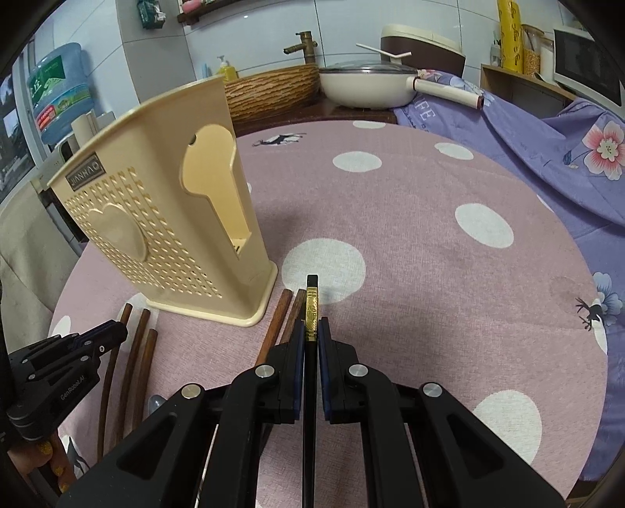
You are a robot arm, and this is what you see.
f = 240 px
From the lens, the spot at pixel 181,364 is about 6.0 inches away.
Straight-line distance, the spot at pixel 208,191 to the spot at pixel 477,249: 8.9 inches.
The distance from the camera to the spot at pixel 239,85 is 19.2 inches.
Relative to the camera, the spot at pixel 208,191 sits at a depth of 5.6 inches.
